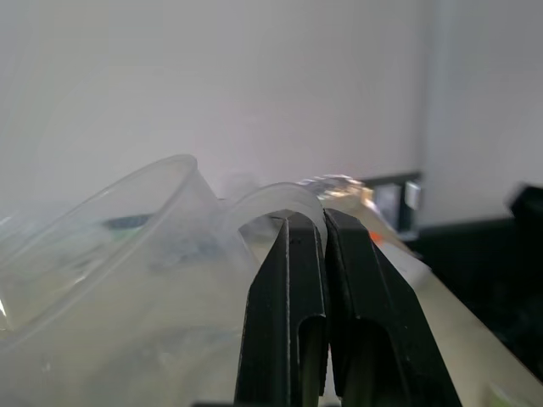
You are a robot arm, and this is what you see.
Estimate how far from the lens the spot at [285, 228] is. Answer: 7.9 cm
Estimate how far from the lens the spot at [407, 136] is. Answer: 86.2 cm
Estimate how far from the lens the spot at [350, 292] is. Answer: 6.2 cm
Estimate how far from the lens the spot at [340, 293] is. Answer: 6.5 cm
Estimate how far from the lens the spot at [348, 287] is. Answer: 6.3 cm
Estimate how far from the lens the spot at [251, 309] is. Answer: 6.2 cm
